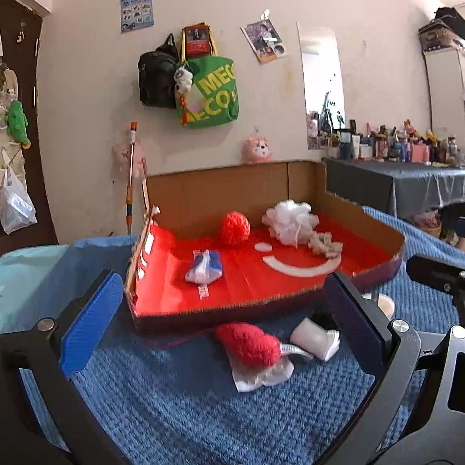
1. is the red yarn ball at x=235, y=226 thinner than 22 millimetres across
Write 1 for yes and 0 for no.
0
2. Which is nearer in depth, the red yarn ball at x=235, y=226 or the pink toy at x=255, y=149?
Depth-wise, of the red yarn ball at x=235, y=226 and the pink toy at x=255, y=149, the nearer is the red yarn ball.
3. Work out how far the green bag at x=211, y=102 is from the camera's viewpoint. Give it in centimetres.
The z-distance from the camera to the green bag at x=211, y=102 is 116.5 centimetres.
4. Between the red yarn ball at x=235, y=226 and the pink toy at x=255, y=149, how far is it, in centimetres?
Straight-line distance, the pink toy at x=255, y=149 to the red yarn ball at x=235, y=226: 98.6 centimetres.
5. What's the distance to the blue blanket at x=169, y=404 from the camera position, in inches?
In camera coordinates, the blue blanket at x=169, y=404 has a depth of 5.9 inches.
